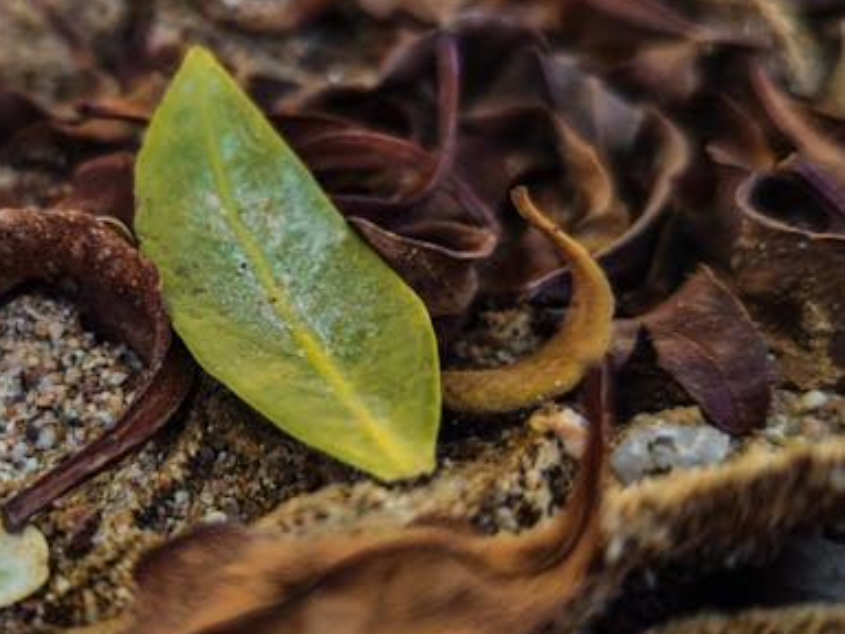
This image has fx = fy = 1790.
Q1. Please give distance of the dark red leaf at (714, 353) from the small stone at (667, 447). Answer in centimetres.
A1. About 0.9 cm.

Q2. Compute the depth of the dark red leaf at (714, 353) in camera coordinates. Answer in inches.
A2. About 5.2 in.

